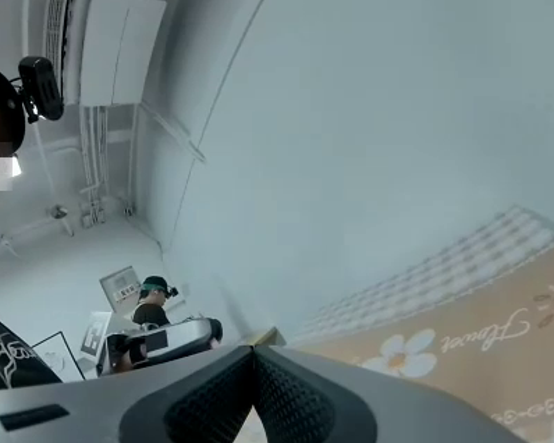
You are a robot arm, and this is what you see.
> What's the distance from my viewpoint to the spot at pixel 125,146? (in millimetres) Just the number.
1993
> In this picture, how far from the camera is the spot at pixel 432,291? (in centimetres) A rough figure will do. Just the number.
49
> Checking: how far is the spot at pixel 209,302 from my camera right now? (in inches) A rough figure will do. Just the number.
85
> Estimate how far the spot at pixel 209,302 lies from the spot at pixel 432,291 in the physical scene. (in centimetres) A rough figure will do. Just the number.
216
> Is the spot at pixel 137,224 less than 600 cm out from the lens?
Yes
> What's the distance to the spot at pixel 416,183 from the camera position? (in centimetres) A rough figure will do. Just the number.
73
